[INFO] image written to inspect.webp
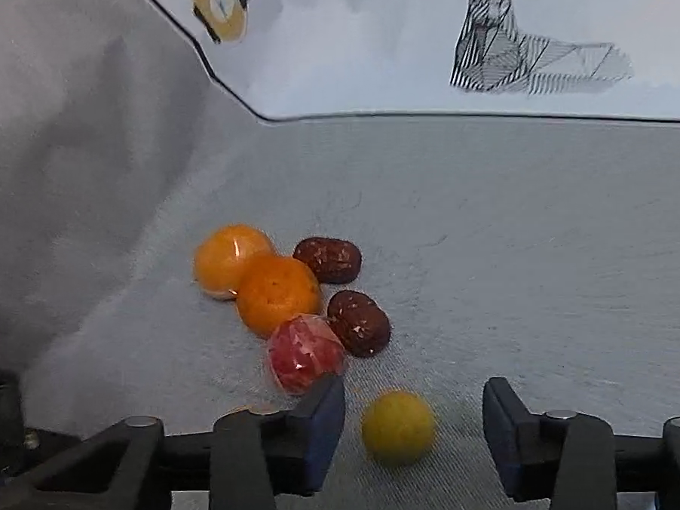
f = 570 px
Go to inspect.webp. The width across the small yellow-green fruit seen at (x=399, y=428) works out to 28 millimeters.
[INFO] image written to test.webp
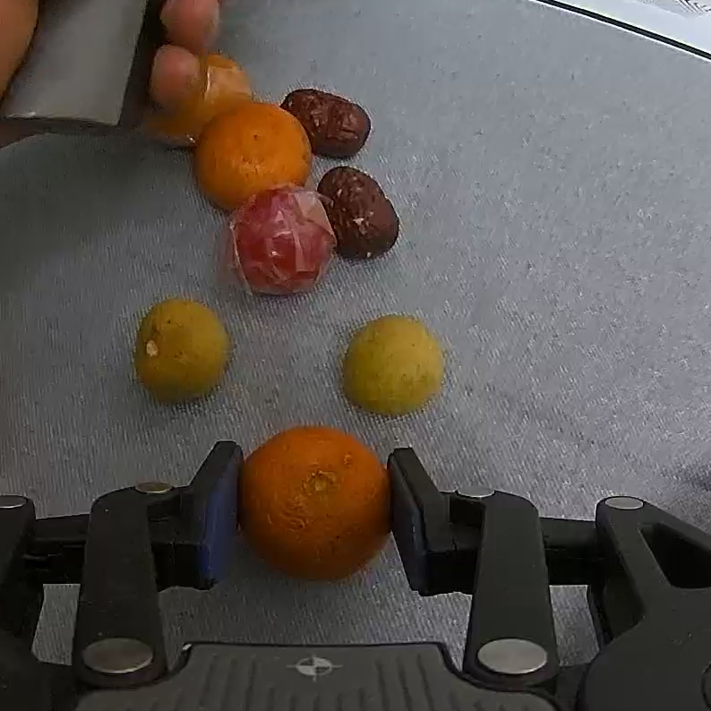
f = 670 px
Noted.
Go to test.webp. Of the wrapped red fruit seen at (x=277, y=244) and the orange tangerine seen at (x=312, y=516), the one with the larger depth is the wrapped red fruit.
